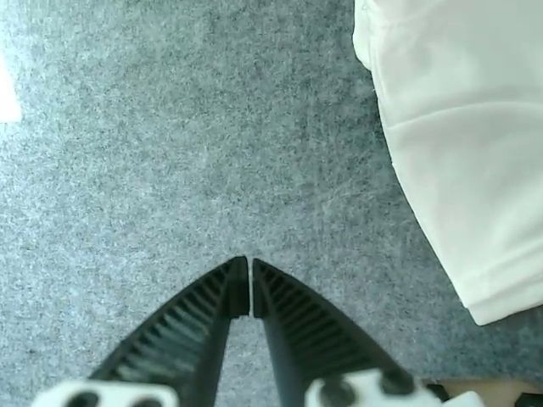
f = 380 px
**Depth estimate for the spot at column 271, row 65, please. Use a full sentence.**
Seen from the camera, the spot at column 271, row 65 lies at a depth of 20.1 cm.

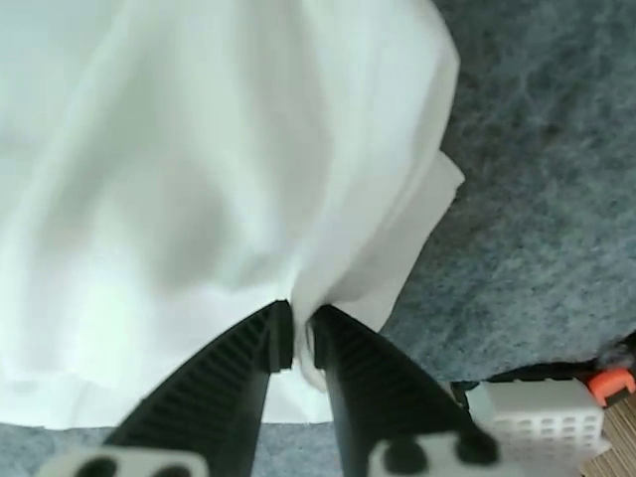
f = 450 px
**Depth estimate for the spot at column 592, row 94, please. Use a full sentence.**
Seen from the camera, the spot at column 592, row 94 lies at a depth of 10.3 cm.

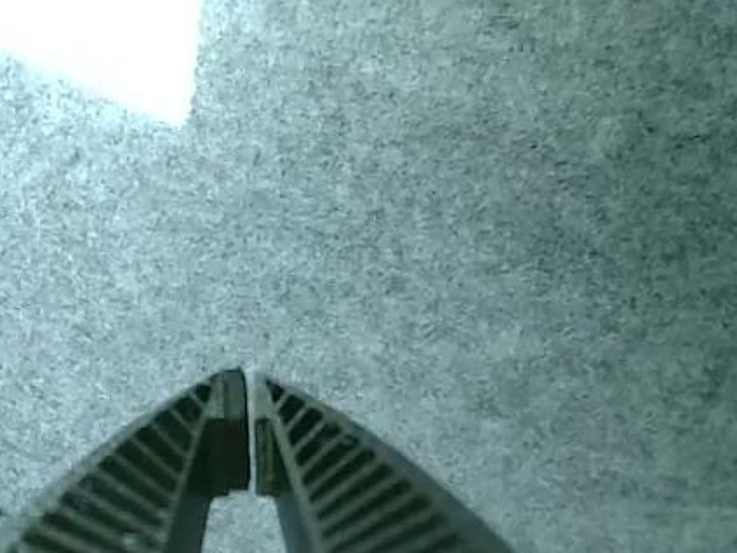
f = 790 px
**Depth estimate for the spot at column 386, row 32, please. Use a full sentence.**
Seen from the camera, the spot at column 386, row 32 lies at a depth of 25.3 cm.

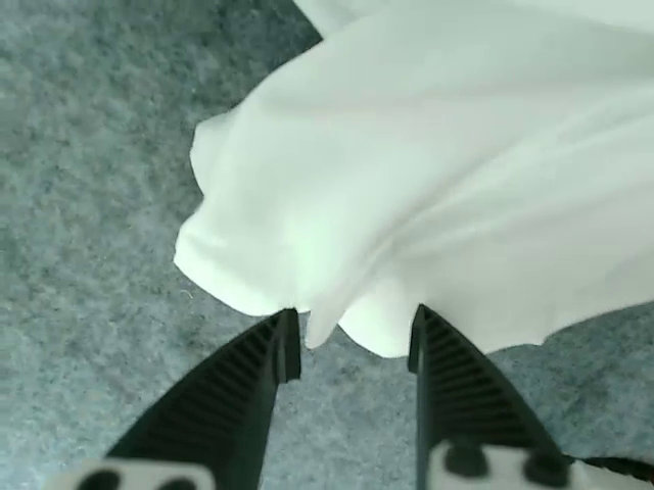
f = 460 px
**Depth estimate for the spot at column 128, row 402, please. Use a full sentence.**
Seen from the camera, the spot at column 128, row 402 lies at a depth of 17.7 cm.

